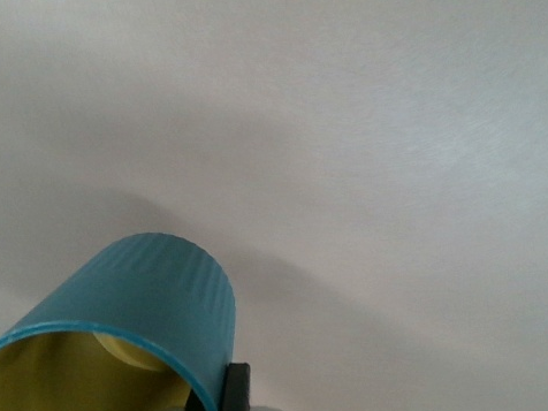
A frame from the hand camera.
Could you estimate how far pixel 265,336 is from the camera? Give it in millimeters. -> 289 mm
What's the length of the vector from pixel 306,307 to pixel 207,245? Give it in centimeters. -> 7.5 cm
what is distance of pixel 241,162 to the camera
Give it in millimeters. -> 269 mm
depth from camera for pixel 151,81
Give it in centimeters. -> 26.2 cm
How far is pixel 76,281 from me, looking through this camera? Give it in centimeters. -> 14.0 cm
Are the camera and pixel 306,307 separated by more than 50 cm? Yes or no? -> No
